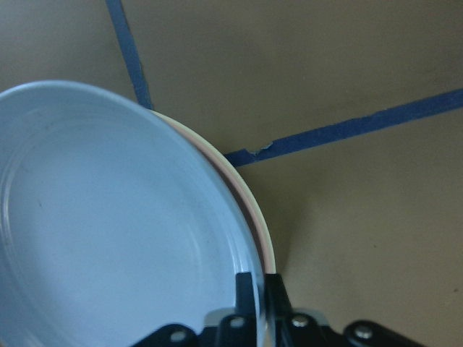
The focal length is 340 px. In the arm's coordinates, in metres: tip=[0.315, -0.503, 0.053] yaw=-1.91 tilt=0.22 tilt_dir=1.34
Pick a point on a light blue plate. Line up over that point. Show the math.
Light blue plate: pixel (126, 238)
Where the gripper would land: (264, 271)
Error right in the picture ≈ -0.090 m
Error up in the picture ≈ 0.011 m
Picture right, in the arm's axes = (cos(yaw), sin(yaw)) = (cos(-1.91), sin(-1.91)) = (-0.333, -0.943)
Picture up, in the arm's axes = (-sin(yaw), cos(yaw)) = (0.943, -0.333)
Move = error right × picture right + error up × picture up = -0.090 × (-0.333, -0.943) + 0.011 × (0.943, -0.333) = (0.040, 0.081) m
New position = tip + move = (0.315, -0.503) + (0.040, 0.081) = (0.355, -0.422) m
Distance to move = √(0.040² + 0.081²) = 0.090 m
Lined up already (within 0.02 m)? 0.090 ≥ 0.02, so no
